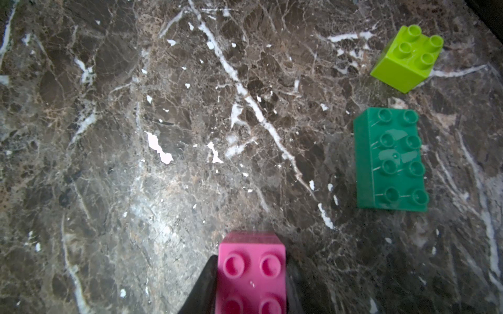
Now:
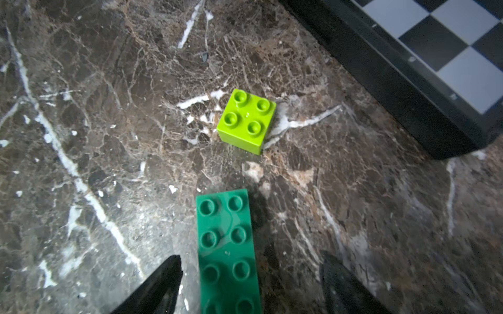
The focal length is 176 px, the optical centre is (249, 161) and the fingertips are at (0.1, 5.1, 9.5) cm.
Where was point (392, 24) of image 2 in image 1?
out of view
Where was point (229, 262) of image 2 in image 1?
[401, 162]
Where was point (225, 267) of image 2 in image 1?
[397, 165]
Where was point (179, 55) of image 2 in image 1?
out of view
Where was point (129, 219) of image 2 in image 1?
[285, 124]
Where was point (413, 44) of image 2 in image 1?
out of view
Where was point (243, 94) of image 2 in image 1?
[416, 29]
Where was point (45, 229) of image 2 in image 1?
[211, 118]
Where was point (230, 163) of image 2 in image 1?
[377, 96]
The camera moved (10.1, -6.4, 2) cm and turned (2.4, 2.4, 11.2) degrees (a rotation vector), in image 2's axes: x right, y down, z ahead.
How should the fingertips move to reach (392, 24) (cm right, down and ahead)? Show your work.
Match in image 1: out of view, so can't triangulate
Depth by eye ≈ 11.9 cm
Right of the camera ≈ 9.7 cm
Down from the camera ≈ -8.7 cm
Offset = (right, down, depth) − fingertips = (9.7, -8.7, 11.9) − (0.1, 5.1, 9.5) = (9.6, -13.8, 2.4) cm
Between the fingers? no
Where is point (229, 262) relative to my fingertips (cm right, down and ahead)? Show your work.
Match in image 1: (401, 162)
Lens distortion: small
With the camera's turn undone = (401, 162) rotated by (-2.4, -2.4, -11.2) degrees = (386, 141)
Parallax in x = 386 − 229 = 157 px
Pixels from centre = 386 − 249 = 137 px
Depth = (focal length × move right − pixels from centre × move ahead) ÷ parallax = (176 × 10.1 − 137 × 2) ÷ 157 = (1777.6 − 274) ÷ 157 = 1503.6 ÷ 157 = 9.6 cm
Right of the camera ≈ -1.1 cm
Down from the camera ≈ 5.1 cm
Offset = (right, down, depth) − fingertips = (-1.1, 5.1, 9.6) − (0.1, 5.1, 9.5) = (-1.2, 0.0, 0.1) cm
Between the fingers? yes
